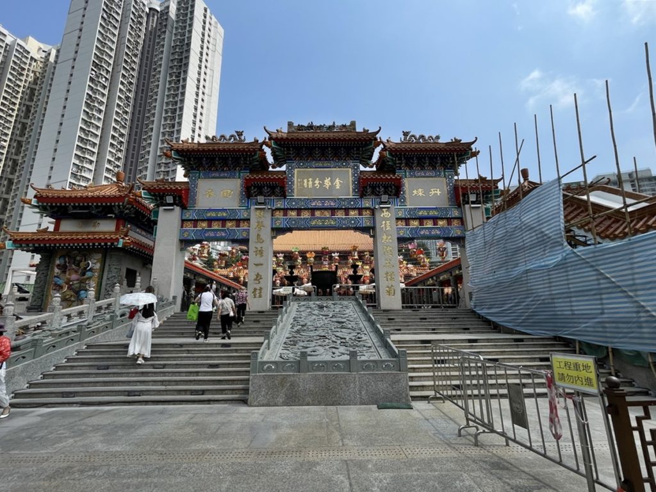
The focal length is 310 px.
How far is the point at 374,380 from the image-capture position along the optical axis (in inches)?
242

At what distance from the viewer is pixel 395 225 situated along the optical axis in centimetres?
1566

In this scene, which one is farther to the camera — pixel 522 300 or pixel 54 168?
pixel 54 168

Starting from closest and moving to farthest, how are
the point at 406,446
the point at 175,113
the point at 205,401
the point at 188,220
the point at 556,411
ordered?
the point at 556,411
the point at 406,446
the point at 205,401
the point at 188,220
the point at 175,113

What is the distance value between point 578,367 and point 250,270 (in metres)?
13.5

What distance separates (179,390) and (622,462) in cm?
707

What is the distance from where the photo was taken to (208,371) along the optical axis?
23.9 ft

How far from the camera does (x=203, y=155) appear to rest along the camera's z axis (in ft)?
53.7

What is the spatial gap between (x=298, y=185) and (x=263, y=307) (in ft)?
21.5

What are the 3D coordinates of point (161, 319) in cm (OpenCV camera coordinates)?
(-672, 296, 1259)

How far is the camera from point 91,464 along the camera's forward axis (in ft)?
11.6

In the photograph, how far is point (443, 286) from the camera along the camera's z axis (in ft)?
85.7

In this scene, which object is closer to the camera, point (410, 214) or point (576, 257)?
point (576, 257)

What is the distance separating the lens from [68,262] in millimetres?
15805

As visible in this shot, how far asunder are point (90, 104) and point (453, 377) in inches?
2734

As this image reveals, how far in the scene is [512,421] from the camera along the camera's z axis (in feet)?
11.9

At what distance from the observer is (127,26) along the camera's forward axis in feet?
205

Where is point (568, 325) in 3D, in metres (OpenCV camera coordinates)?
(6.24, 2.07, 8.09)

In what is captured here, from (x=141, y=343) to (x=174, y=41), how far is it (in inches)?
3439

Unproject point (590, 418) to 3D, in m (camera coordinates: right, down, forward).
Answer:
(4.42, 2.89, 5.23)

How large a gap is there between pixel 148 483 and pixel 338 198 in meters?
14.0

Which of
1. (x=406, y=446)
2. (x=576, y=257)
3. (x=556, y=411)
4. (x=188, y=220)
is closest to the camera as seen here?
(x=556, y=411)

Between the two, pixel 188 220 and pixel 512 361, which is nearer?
pixel 512 361
